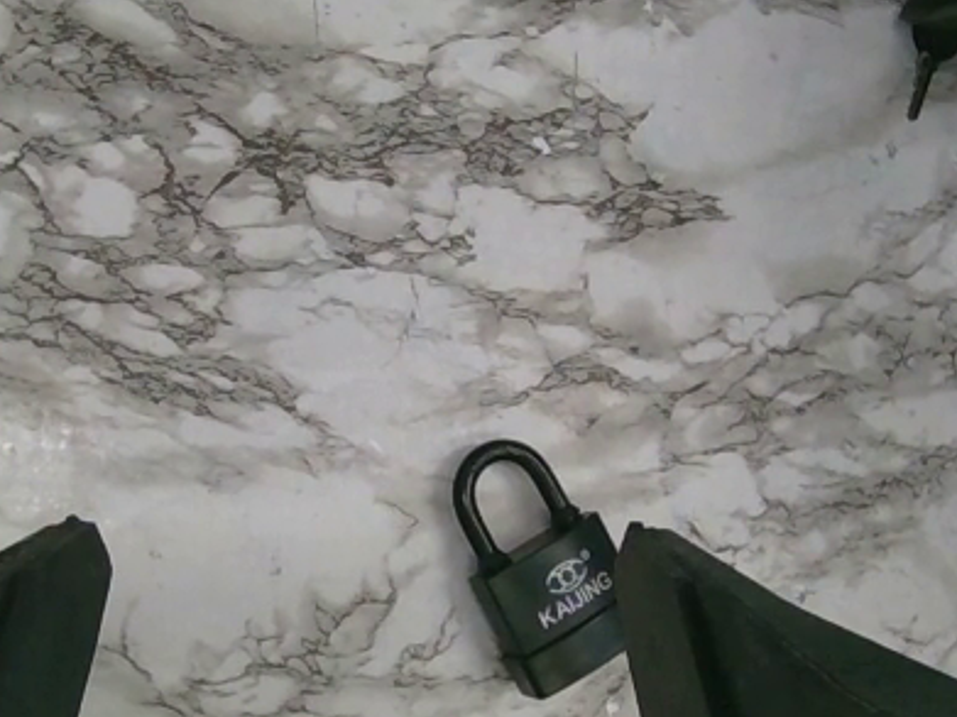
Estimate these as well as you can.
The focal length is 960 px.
How far off is the small key from whoever took this picture in meters? Reply in plain English.
Somewhere near 0.450 m.

Please compute the straight-line distance between the padlock at (549, 600) and the small key at (936, 42). Use meters. Reply in plain English.
The distance is about 0.335 m.

How wide is the padlock, for grasping purposes in meters? Reply in plain English.
Roughly 0.053 m.

